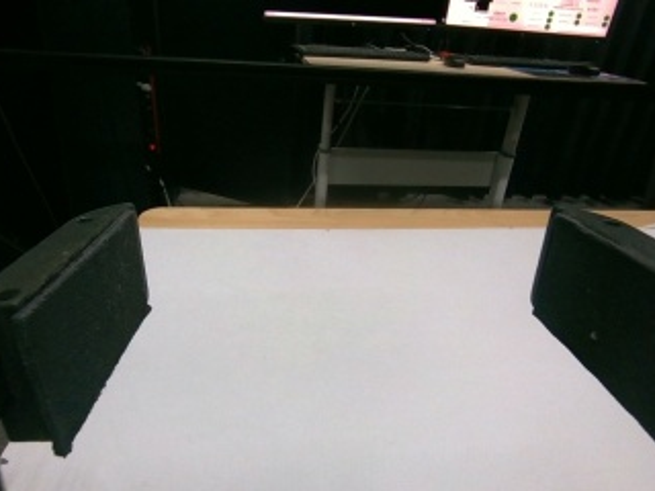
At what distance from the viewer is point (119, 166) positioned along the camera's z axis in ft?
4.68

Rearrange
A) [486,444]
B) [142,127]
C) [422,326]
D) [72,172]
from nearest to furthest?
1. [486,444]
2. [422,326]
3. [72,172]
4. [142,127]

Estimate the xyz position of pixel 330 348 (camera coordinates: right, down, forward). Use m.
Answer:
(0.002, 0.068, 0.295)

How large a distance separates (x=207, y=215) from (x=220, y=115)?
163.5cm

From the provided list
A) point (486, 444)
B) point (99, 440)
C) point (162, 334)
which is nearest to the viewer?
point (99, 440)

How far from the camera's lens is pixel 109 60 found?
99.9 cm

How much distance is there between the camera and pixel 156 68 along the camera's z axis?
3.337 ft

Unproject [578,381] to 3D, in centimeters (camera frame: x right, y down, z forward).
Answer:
(15.8, 8.6, 28.6)

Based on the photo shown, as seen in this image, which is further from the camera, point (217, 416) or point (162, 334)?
point (162, 334)

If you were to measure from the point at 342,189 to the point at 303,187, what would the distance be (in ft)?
0.66

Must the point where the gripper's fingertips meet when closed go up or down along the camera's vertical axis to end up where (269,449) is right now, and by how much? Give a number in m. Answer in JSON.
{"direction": "down", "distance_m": 0.100}

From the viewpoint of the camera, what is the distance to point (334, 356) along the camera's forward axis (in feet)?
0.94

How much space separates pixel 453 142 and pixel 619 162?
1.11 metres

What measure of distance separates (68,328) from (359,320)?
0.27 meters

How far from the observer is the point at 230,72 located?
3.430 feet

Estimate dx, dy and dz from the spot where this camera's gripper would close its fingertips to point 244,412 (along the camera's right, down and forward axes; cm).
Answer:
(-5.0, 8.9, 12.9)

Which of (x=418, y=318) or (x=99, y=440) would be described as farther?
(x=418, y=318)

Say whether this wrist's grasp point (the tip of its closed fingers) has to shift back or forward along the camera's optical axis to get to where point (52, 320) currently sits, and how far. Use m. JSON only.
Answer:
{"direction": "back", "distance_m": 0.043}

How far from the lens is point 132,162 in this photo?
1460 millimetres

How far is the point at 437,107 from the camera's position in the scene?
86.72 inches

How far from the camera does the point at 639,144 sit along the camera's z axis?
2606 millimetres

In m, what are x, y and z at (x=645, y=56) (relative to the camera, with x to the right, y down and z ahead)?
(1.694, -1.010, 2.432)

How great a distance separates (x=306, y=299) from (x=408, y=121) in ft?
6.55

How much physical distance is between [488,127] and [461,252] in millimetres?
2057

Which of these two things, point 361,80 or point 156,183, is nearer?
point 361,80

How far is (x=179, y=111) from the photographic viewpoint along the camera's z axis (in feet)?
6.66

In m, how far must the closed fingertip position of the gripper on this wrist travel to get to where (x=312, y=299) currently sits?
0.24
